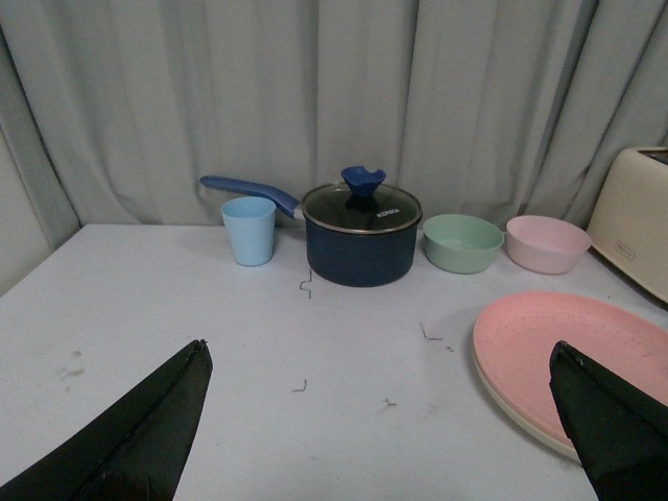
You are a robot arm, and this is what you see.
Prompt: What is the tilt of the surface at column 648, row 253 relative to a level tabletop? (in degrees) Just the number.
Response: 88

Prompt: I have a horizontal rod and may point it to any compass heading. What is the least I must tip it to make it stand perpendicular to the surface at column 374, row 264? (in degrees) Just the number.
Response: 7

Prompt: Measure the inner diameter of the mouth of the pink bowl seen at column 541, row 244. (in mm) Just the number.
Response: 108

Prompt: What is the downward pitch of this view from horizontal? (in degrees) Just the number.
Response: 30

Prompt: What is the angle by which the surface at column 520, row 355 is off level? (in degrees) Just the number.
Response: 2

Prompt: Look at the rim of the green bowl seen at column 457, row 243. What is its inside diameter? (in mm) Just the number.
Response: 109

